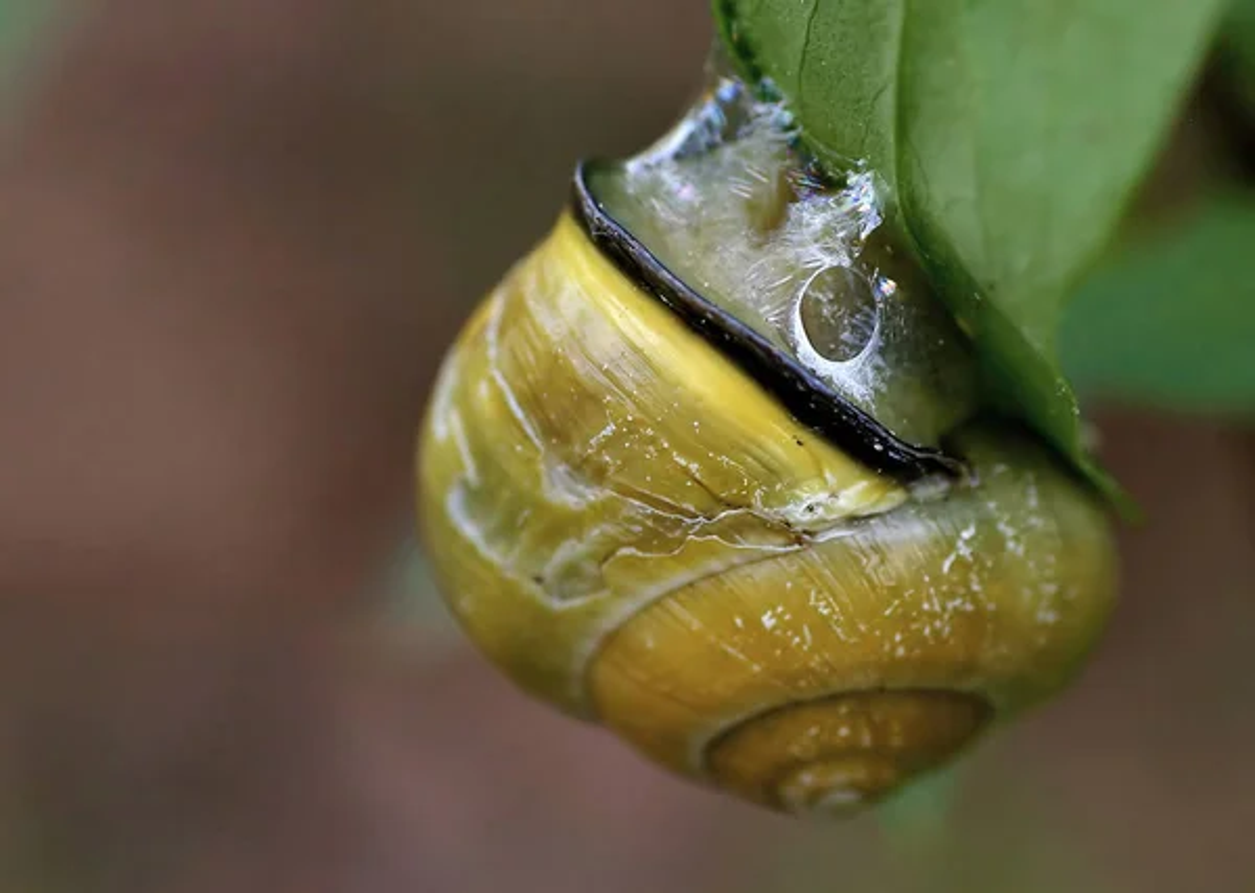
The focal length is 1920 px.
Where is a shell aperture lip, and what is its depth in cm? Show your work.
Position in the image: (756, 350)
Edges: (572, 203), (956, 475)
Size in pixels = √((956 − 572)² + (475 − 203)²) = 471 px
True size ≈ 1.4 cm
Distance = focal length × true size ÷ size in pixels = 1920 × 1.4 ÷ 471 = 5.7 cm
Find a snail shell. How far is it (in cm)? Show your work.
Position in the image: (741, 536)
Edges: (440, 392), (1055, 687)
Size in pixels = √((1055 − 440)² + (687 − 392)²) = 682 px
True size ≈ 2.2 cm
Distance = focal length × true size ÷ size in pixels = 1920 × 2.2 ÷ 682 = 6.2 cm
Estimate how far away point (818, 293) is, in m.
0.06
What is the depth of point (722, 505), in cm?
5.8
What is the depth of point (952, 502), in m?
0.06
